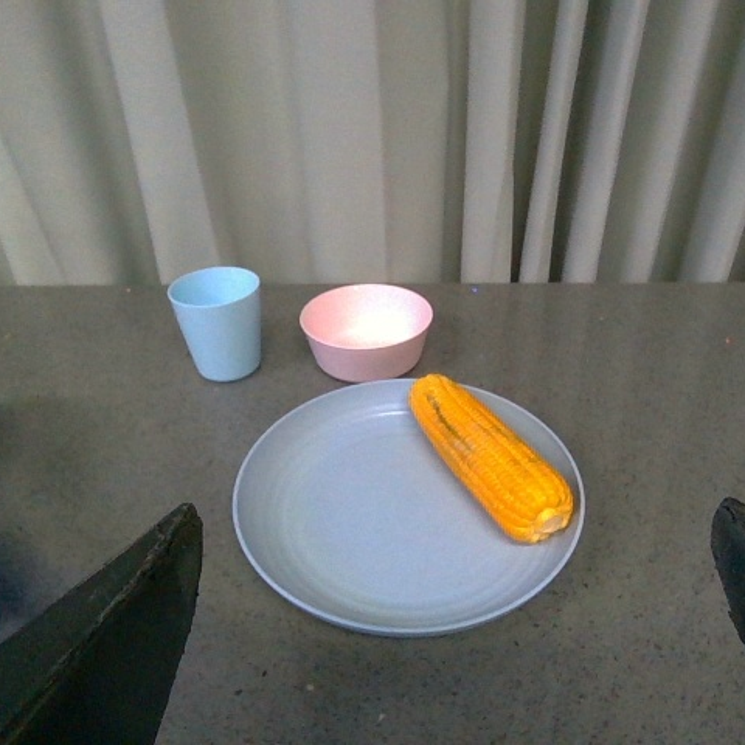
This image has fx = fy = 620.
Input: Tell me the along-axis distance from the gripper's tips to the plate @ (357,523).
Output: about 0.227 meters
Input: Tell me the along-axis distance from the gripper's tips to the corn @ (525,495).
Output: about 0.211 meters
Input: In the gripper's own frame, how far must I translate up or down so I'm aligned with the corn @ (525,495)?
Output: 0.177 meters down
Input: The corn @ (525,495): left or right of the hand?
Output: right
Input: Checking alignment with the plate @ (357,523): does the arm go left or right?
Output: left
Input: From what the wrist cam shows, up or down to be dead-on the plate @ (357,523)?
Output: down
